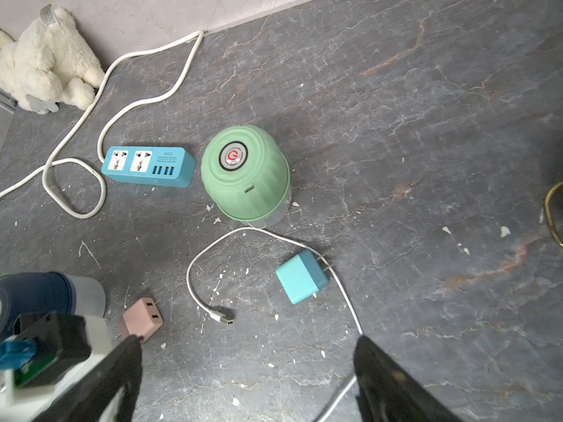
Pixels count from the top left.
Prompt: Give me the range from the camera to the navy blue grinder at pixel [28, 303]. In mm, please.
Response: That's 238 millimetres.

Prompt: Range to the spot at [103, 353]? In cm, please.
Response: Its depth is about 15.2 centimetres.

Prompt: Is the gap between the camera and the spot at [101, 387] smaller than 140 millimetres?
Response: yep

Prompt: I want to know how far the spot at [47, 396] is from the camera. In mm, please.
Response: 133 millimetres.

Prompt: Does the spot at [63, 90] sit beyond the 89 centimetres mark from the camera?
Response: nope

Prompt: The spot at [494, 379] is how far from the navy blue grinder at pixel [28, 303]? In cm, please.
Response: About 48.4 centimetres apart.

